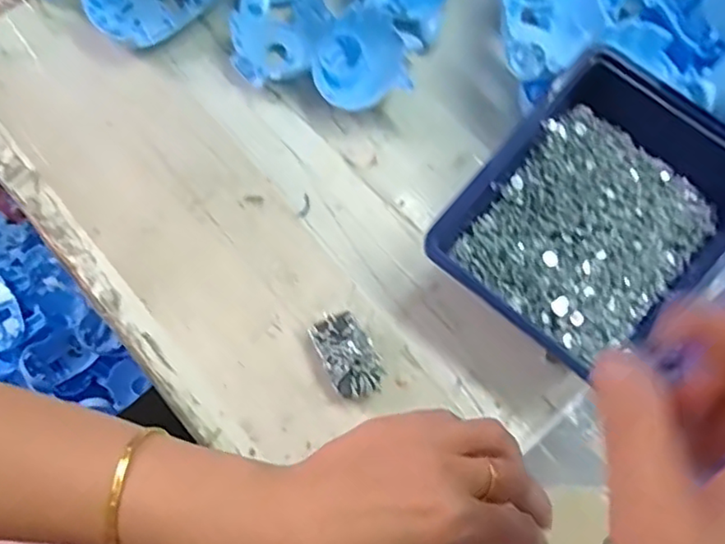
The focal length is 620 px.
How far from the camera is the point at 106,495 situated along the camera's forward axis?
246 millimetres

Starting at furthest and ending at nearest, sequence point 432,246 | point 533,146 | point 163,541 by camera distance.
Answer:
point 533,146
point 432,246
point 163,541

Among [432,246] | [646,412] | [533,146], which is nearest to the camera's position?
[646,412]

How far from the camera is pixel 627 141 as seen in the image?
0.410 m

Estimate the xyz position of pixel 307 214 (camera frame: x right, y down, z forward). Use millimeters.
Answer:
(-39, -37, 429)

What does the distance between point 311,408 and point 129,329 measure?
12.7 centimetres

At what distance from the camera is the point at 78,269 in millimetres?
403

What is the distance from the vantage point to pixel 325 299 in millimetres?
406

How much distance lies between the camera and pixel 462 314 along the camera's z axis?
412 millimetres

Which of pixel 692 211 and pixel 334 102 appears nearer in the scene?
pixel 692 211

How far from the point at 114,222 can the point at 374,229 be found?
6.84 inches

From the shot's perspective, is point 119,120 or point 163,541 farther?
point 119,120

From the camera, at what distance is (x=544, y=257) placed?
402 millimetres

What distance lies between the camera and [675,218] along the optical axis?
1.293 feet

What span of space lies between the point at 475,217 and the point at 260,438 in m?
0.191

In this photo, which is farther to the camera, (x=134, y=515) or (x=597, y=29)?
(x=597, y=29)

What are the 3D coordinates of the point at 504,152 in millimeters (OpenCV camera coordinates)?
(82, -68, 382)

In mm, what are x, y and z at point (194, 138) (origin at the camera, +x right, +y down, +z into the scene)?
(-117, -90, 441)

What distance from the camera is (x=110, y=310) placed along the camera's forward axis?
39.2 centimetres

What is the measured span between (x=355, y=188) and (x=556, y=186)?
0.429 feet

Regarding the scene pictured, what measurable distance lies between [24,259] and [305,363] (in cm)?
90.3

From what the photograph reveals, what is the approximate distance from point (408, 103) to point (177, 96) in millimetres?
166

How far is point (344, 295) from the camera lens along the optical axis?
40.8 cm
